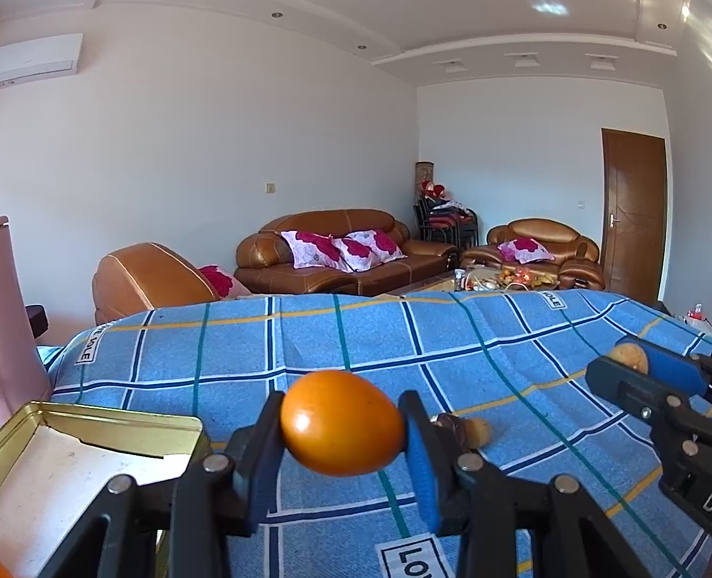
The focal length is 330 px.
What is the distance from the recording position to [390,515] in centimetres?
17.0

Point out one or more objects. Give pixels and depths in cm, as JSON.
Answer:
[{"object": "blue checked cloth", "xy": [461, 358], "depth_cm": 34.2}, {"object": "smooth orange fruit", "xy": [342, 426], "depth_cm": 9.0}, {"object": "open gold tin", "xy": [120, 420], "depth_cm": 18.6}]

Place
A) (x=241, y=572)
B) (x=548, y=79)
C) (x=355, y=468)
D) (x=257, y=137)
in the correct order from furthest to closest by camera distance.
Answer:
(x=548, y=79), (x=257, y=137), (x=241, y=572), (x=355, y=468)

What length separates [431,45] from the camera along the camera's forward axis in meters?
3.012

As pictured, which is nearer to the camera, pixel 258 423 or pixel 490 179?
pixel 258 423

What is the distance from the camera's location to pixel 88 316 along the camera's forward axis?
5.770 feet

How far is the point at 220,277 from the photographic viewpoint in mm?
1879

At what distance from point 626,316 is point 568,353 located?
0.150 metres

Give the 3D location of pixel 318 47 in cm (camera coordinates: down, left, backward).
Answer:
(-262.7, 37.1, -288.0)

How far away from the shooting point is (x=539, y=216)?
11.836 ft

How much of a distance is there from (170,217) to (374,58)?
3.092 m

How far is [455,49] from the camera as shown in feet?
9.524

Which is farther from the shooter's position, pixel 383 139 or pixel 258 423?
pixel 383 139

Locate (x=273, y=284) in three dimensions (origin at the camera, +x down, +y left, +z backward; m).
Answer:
(-0.034, 0.569, -2.256)

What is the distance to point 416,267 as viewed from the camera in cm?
291.3

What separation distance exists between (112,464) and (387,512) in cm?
21.1

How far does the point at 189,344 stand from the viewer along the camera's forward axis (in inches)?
12.88

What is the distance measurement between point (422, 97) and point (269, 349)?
195.52 inches
